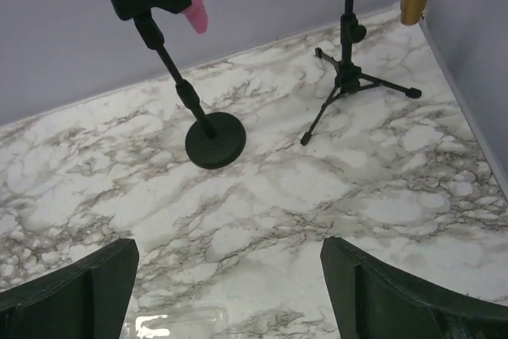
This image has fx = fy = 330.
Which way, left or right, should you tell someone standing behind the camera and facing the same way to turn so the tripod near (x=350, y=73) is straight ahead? right
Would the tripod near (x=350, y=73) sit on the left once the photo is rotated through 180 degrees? yes
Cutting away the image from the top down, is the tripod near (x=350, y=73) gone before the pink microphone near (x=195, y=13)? no
